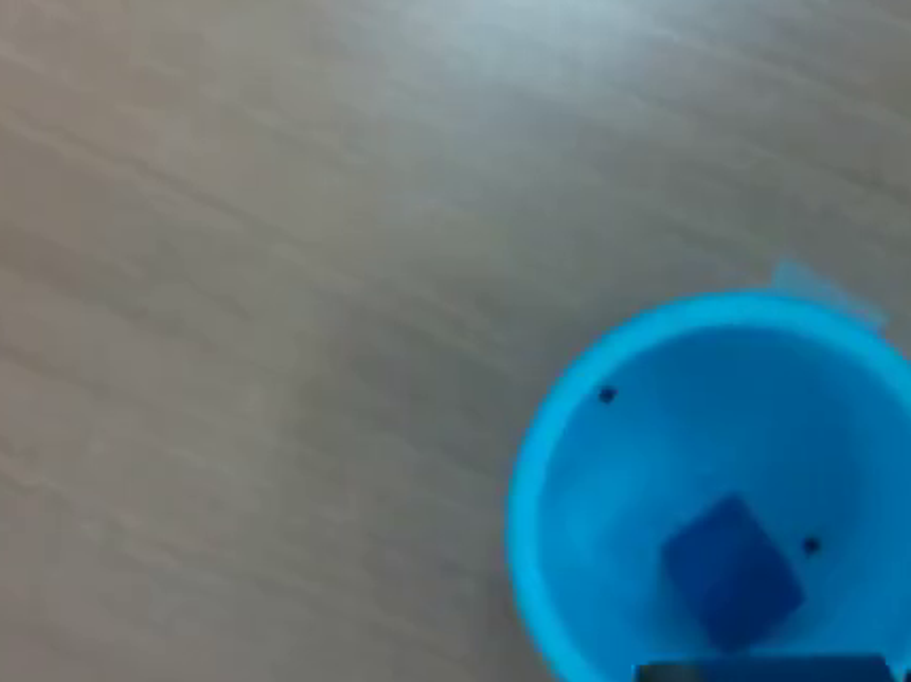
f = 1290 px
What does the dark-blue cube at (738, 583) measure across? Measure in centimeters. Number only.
2.7
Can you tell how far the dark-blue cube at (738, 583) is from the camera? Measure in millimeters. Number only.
326
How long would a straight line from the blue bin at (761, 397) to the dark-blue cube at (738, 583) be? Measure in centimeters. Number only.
4.9
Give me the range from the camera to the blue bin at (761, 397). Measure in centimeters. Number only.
34.1
